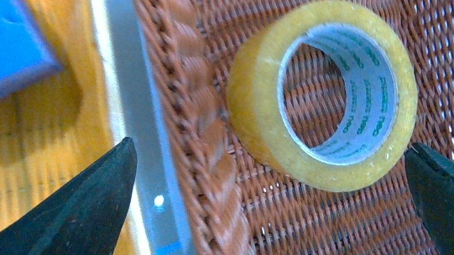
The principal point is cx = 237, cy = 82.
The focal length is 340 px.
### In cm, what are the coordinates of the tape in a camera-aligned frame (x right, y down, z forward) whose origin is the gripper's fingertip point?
0.3, -1.2, 7.6

